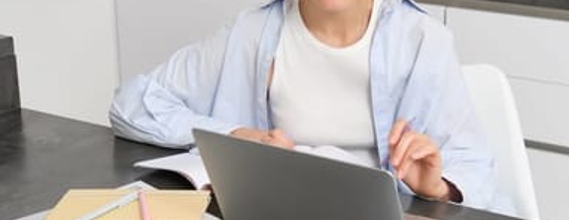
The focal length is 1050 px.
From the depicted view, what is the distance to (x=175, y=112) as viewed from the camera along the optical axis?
1.59m

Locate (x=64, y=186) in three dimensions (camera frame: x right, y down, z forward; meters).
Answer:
(-0.28, 0.10, 1.38)

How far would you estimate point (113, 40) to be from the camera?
317cm

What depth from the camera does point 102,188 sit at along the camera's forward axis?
1.37 metres

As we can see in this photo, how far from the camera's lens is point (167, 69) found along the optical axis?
67.3 inches

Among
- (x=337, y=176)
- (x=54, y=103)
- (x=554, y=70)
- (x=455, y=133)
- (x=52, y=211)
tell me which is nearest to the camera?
(x=337, y=176)

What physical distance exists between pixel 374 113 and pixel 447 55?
15 centimetres

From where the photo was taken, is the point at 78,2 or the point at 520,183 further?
the point at 78,2

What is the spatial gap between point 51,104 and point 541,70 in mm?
1331

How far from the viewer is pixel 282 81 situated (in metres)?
1.66

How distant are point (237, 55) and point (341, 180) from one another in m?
0.72

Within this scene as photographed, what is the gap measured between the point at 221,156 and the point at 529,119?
1.52 meters

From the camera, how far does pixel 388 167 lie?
1.60 metres

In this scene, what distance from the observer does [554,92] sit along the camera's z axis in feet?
7.92

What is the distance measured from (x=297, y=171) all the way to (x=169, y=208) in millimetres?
280

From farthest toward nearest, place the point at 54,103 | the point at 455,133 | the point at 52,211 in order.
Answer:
the point at 54,103, the point at 455,133, the point at 52,211

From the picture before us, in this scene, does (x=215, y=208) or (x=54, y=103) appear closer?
(x=215, y=208)

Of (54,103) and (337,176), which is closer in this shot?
(337,176)

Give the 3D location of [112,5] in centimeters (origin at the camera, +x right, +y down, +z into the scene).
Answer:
(-50, -31, 313)

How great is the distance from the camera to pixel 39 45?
2876 mm

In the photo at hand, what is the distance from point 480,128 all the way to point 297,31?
13.0 inches

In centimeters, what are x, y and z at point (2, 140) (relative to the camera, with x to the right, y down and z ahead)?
(-40, 4, 155)

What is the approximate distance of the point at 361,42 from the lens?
162 centimetres
